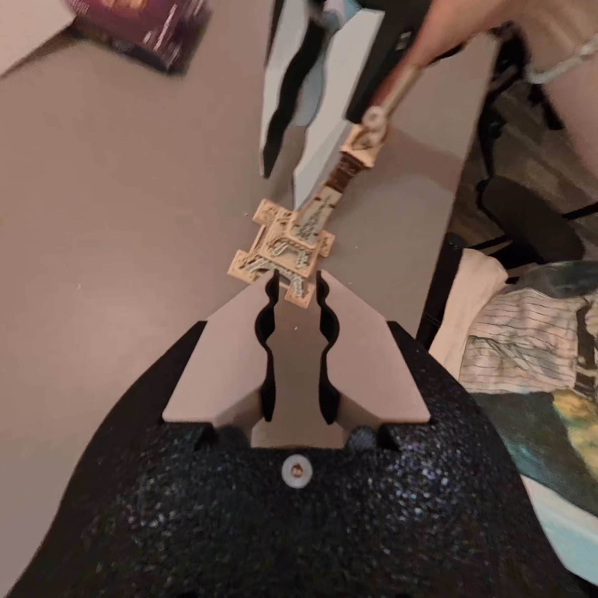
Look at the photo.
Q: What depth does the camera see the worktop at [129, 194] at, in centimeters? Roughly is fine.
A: Roughly 22 cm from the viewpoint.
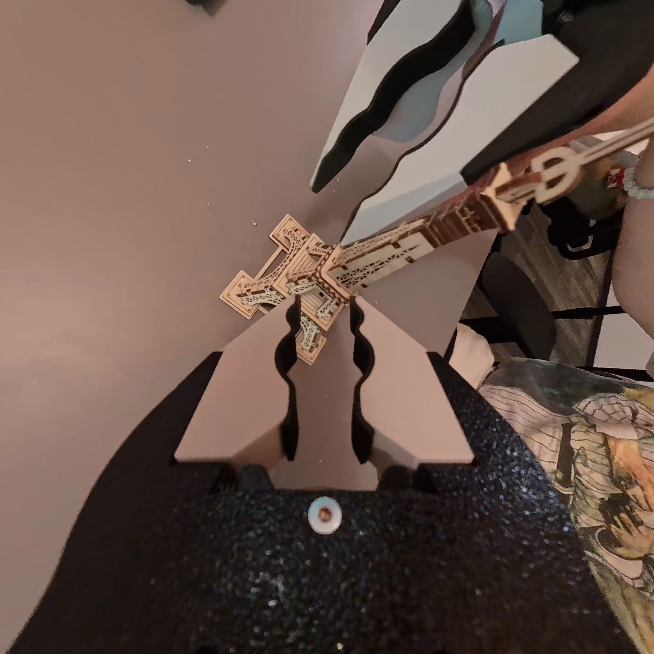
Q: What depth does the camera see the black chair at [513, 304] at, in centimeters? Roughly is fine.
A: Roughly 44 cm from the viewpoint.
